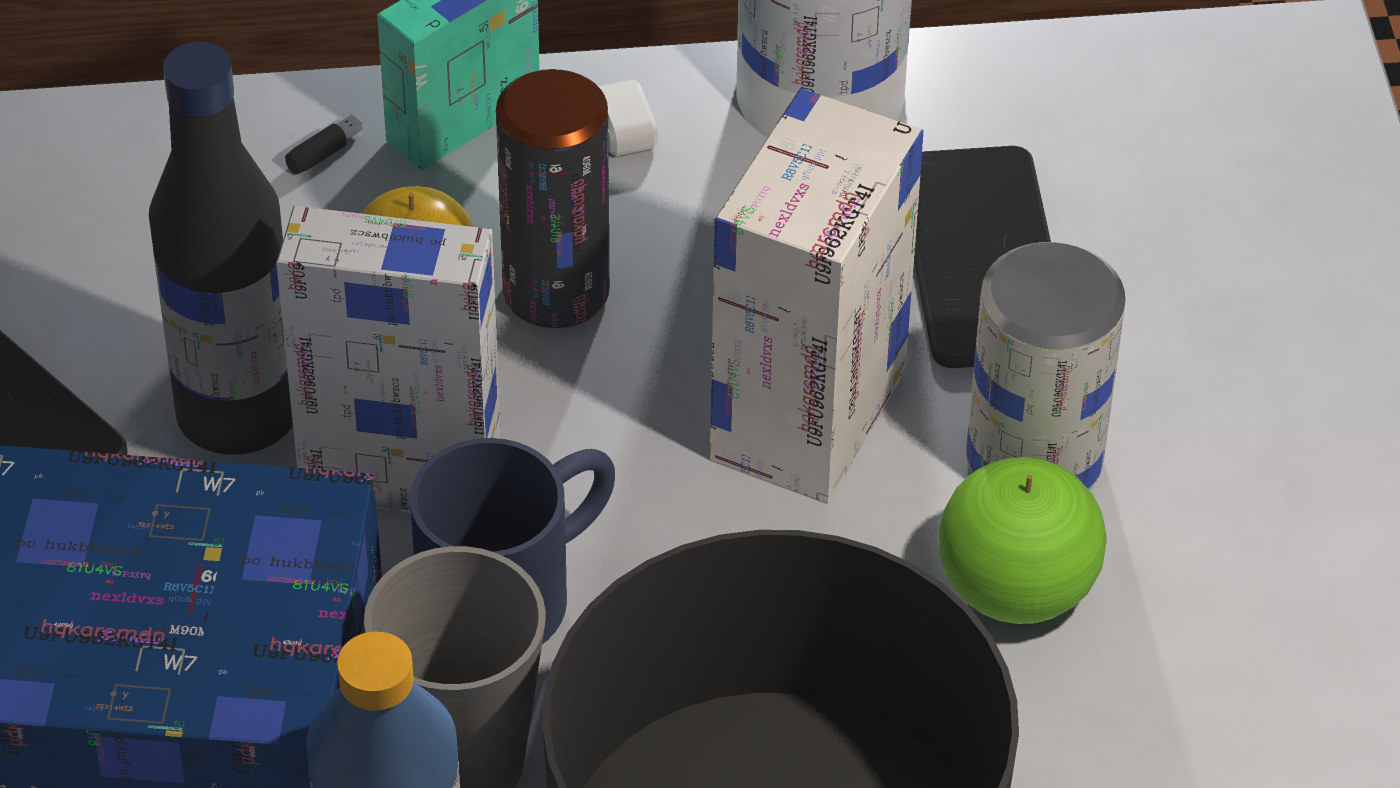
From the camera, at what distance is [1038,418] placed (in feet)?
6.035

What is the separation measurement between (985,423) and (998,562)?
3.52 inches

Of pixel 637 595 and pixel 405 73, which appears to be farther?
pixel 405 73

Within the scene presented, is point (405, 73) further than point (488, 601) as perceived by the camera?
Yes

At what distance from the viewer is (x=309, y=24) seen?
239.8 cm

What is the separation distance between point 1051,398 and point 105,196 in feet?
1.679

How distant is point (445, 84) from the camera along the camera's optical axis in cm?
200.4

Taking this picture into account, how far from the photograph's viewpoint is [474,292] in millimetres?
1764

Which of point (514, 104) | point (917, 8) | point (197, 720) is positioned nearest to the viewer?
point (197, 720)

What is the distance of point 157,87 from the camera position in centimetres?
207.2

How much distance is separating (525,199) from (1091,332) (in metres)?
0.283

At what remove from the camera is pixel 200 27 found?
2.390 metres

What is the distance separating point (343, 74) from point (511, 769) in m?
0.470

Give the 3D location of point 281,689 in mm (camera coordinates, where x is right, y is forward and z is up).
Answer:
(-179, 1701, -126)

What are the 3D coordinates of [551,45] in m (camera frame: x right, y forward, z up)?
(-0.091, 2.433, 0.213)

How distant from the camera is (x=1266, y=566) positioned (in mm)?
1872

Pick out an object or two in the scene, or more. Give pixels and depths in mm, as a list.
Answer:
- can (554, 197): 1890 mm
- plug (629, 118): 2034 mm

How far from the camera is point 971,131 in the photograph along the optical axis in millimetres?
2058
